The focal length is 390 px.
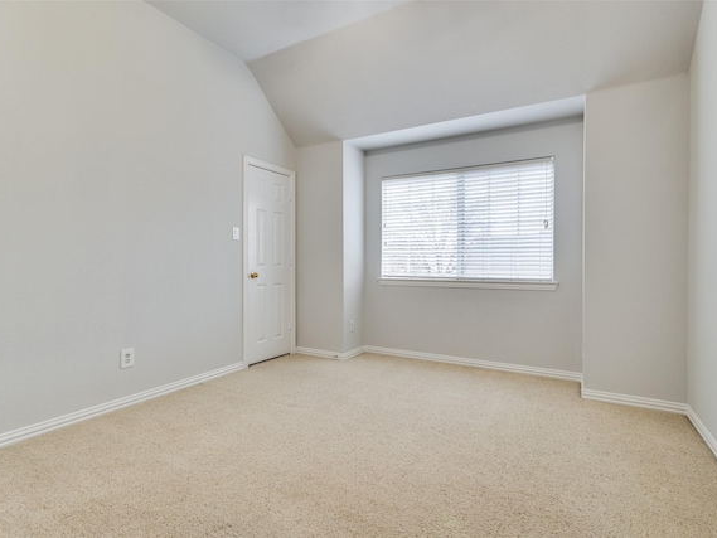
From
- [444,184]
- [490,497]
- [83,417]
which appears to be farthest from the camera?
[444,184]

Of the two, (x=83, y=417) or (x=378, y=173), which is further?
(x=378, y=173)

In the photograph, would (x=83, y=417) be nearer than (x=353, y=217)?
Yes

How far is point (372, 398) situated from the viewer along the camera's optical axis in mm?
2860

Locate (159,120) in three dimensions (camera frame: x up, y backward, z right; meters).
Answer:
(1.10, -2.93, -1.47)

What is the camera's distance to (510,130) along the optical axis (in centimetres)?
354

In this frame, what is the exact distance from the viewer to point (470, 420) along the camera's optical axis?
2450 millimetres

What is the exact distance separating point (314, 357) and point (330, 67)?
2.76 m

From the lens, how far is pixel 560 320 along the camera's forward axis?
334 cm

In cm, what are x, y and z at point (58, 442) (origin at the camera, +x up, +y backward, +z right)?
(-95, -219, -164)

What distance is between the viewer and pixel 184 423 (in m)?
2.43

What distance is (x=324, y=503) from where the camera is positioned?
1606 mm

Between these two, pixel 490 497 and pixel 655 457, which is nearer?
pixel 490 497

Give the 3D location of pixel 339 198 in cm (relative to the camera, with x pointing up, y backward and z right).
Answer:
(73, -403, -19)

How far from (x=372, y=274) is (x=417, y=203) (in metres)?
0.91

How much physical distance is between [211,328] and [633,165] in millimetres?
3451

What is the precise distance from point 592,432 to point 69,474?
2.74m

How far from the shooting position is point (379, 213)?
170 inches

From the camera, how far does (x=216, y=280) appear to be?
11.1ft

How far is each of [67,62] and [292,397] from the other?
8.48ft

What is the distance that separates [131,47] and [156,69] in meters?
0.20

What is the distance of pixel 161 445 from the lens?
214 centimetres

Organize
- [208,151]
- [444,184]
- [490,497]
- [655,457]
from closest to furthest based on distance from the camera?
[490,497]
[655,457]
[208,151]
[444,184]
